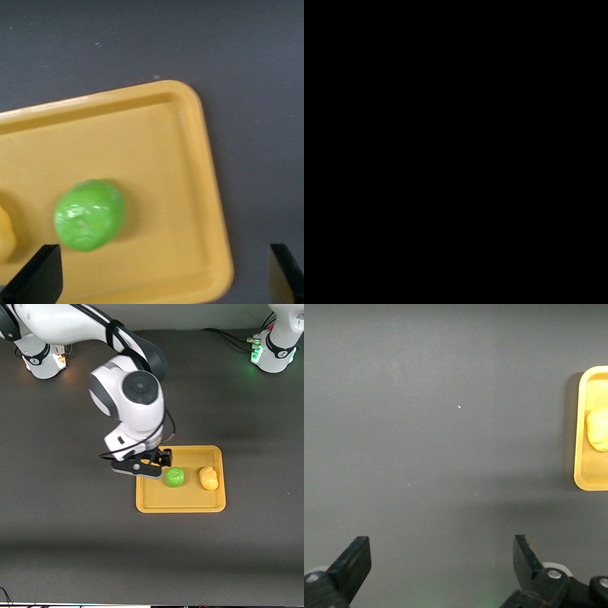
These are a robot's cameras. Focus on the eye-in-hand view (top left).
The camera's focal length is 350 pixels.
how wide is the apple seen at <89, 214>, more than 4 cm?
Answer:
yep
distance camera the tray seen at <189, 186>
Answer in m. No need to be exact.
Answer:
The tray seen at <189, 186> sits about 0.43 m away.
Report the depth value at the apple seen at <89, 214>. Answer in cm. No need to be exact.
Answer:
I'd estimate 37 cm.
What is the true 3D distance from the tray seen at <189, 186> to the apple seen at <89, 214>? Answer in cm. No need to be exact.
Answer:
Somewhere around 13 cm.
